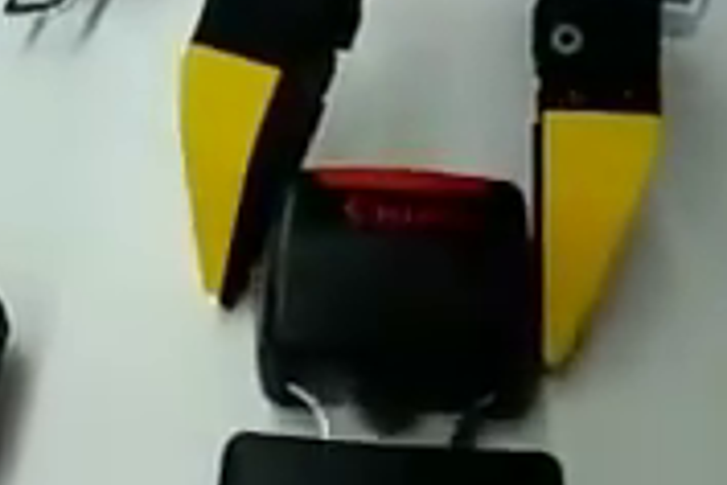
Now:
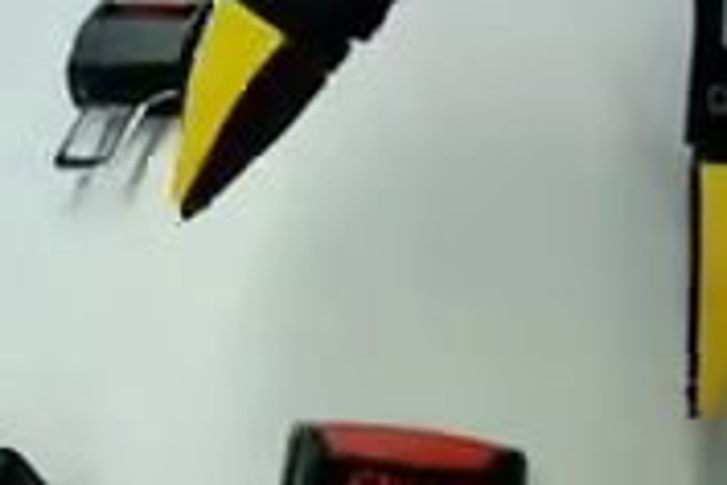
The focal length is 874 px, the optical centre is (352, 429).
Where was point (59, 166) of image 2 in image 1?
[9, 14]
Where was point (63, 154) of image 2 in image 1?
[13, 3]
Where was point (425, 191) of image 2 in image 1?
[394, 20]
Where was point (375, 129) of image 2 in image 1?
out of view
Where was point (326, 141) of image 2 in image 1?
out of view
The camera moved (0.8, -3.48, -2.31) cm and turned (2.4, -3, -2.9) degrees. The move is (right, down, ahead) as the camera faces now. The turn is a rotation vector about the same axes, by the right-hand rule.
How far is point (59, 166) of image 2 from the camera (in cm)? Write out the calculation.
Same point in image 1: (9, 14)
Lens distortion: too large to triangulate
Estimated depth ≈ 26.7 cm
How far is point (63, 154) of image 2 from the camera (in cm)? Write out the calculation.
Same point in image 1: (13, 3)
Lens distortion: too large to triangulate
Estimated depth ≈ 26.8 cm
